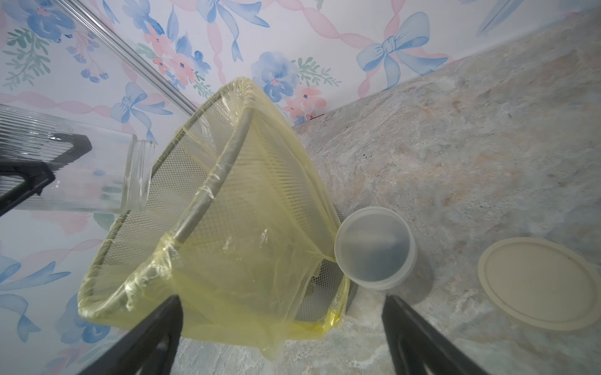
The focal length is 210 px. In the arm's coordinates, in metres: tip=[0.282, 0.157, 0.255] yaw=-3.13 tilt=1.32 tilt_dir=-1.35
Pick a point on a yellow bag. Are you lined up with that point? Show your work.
Yellow bag: at (243, 224)
Where the gripper would land if it went straight down: (424, 370)
Error right in the picture ≈ -0.043 m
Error up in the picture ≈ 0.061 m
Picture right, in the arm's axes = (cos(yaw), sin(yaw)) = (cos(-3.13), sin(-3.13)) = (-1.000, -0.012)
Picture up, in the arm's axes = (-sin(yaw), cos(yaw)) = (0.012, -1.000)
Move = error right × picture right + error up × picture up = -0.043 × (-1.000, -0.012) + 0.061 × (0.012, -1.000) = (0.044, -0.060) m
Target = tip + move = (0.282, 0.157) + (0.044, -0.060) = (0.326, 0.097) m
Distance to move = √(0.044² + (-0.060)²) = 0.074 m
Lined up (within 0.02 m)? 0.074 ≥ 0.02, so no
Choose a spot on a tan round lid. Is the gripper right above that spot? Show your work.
Tan round lid: at (535, 292)
Where the gripper would land if it went straight down: (424, 370)
Error right in the picture ≈ 0.122 m
Error up in the picture ≈ 0.049 m
Picture right, in the arm's axes = (cos(yaw), sin(yaw)) = (cos(-3.13), sin(-3.13)) = (-1.000, -0.012)
Picture up, in the arm's axes = (-sin(yaw), cos(yaw)) = (0.012, -1.000)
Move = error right × picture right + error up × picture up = 0.122 × (-1.000, -0.012) + 0.049 × (0.012, -1.000) = (-0.121, -0.050) m
Target = tip + move = (0.282, 0.157) + (-0.121, -0.050) = (0.161, 0.107) m
Distance to move = √((-0.121)² + (-0.050)²) = 0.131 m
Lined up (within 0.02 m)? 0.131 ≥ 0.02, so no
